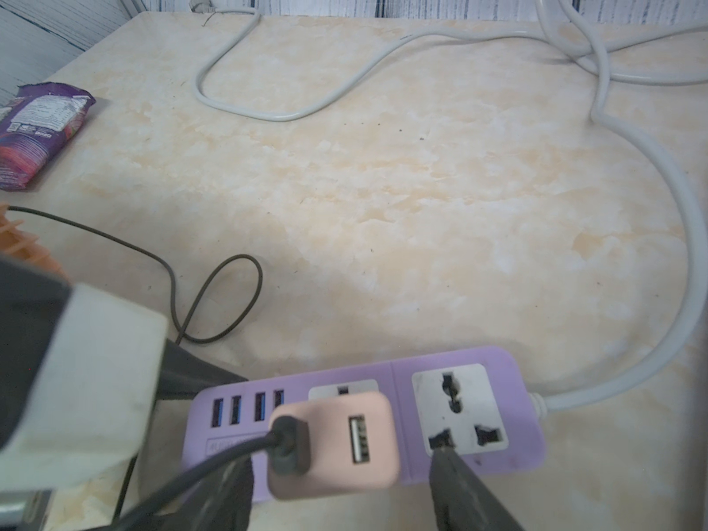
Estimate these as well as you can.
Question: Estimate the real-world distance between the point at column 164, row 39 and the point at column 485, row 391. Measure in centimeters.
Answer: I get 57.1cm.

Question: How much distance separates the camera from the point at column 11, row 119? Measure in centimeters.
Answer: Roughly 30.1cm.

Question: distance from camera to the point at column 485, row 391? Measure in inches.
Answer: That's 5.0in.

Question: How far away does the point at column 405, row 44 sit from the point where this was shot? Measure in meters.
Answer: The point at column 405, row 44 sits about 0.337m away.

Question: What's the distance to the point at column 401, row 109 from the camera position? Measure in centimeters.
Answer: 28.0cm.

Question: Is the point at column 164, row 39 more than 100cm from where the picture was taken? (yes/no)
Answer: no

